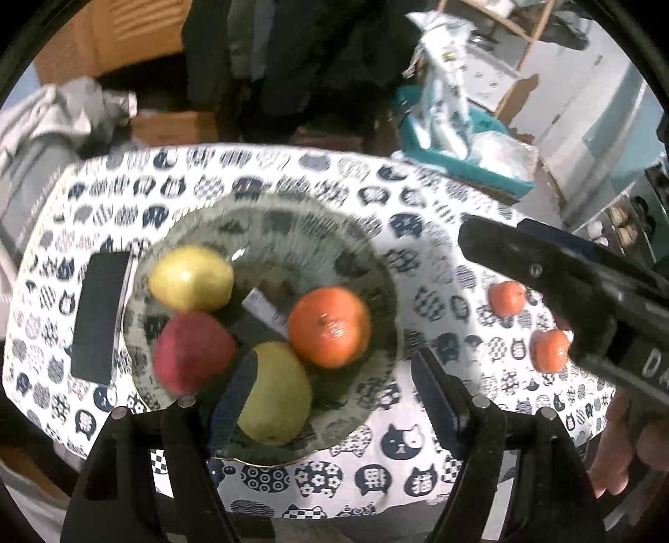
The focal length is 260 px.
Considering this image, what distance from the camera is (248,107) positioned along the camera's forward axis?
552 mm

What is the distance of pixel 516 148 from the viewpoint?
0.41 meters

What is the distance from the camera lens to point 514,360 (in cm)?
26.9

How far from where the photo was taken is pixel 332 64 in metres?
0.40

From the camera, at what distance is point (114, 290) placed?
8.32 inches

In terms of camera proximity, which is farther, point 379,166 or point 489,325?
point 379,166

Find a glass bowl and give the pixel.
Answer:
(368, 259)

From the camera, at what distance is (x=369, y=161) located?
1.045 feet

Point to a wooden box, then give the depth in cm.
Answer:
(176, 128), 55.1 cm

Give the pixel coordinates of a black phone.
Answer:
(100,318)

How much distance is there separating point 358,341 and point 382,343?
0.03m

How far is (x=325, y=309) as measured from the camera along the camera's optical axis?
19.1 centimetres

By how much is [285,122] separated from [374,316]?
2.200ft

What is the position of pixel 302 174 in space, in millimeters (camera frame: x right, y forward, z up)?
(-37, 294, 131)

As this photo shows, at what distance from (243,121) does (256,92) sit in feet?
0.88

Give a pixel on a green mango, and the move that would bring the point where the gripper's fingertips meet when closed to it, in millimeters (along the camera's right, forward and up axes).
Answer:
[274, 397], offset (-38, 22, -41)

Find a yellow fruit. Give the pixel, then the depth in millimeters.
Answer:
(190, 278), 190 millimeters

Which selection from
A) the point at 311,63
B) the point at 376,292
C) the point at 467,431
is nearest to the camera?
the point at 467,431

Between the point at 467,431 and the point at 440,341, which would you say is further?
the point at 440,341

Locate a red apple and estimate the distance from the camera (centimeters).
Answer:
[193,353], 15.7 centimeters

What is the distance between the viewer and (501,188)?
0.47 metres

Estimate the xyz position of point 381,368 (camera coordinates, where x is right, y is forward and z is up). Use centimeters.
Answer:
(3.9, 19.6, -6.9)

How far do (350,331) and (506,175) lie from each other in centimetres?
56.6
